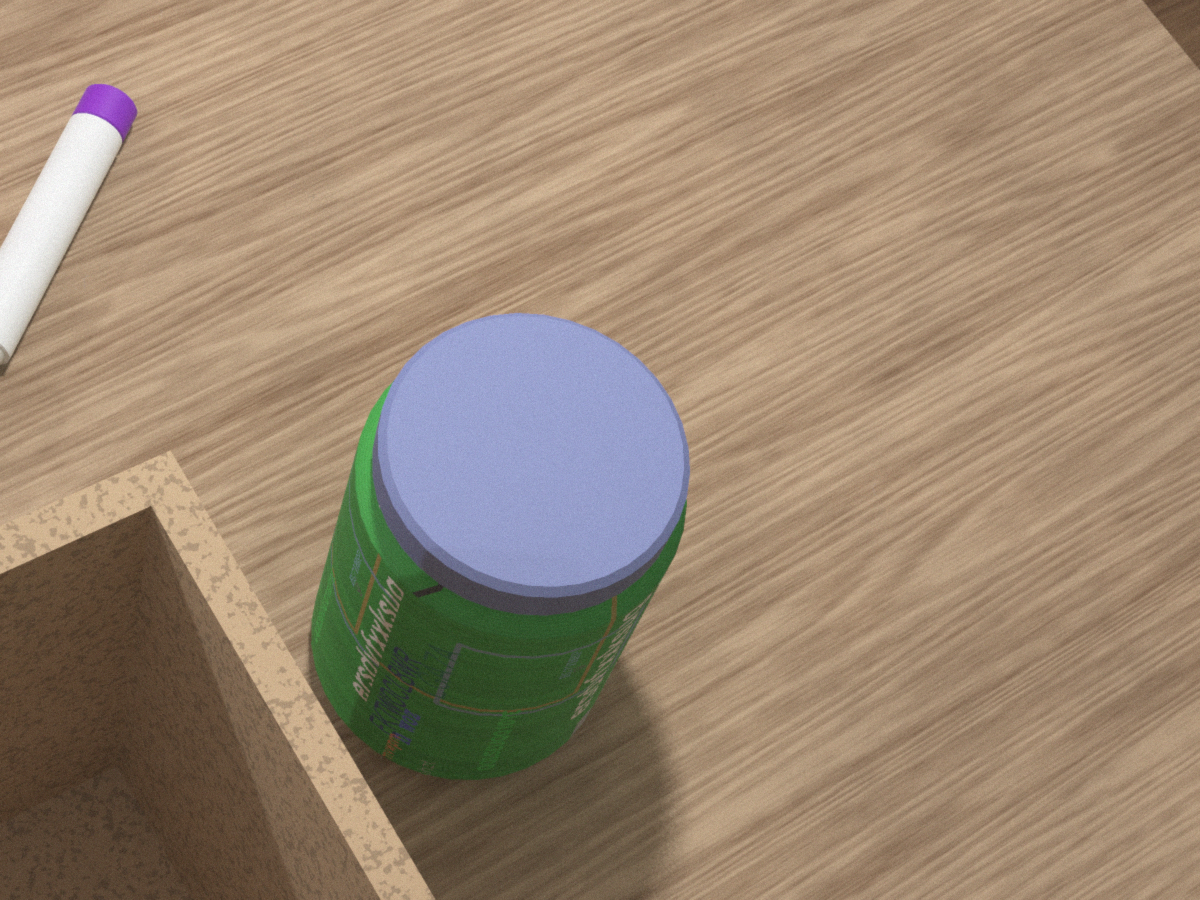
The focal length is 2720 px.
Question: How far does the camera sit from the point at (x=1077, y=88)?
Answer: It's about 92 cm away.

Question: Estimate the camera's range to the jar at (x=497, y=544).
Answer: I'd estimate 66 cm.

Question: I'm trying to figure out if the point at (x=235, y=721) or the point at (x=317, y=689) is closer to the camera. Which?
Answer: The point at (x=235, y=721) is nearer the lens.

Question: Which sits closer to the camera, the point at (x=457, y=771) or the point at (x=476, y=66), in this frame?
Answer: The point at (x=457, y=771).

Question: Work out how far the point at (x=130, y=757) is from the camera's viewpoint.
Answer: About 72 cm from the camera.

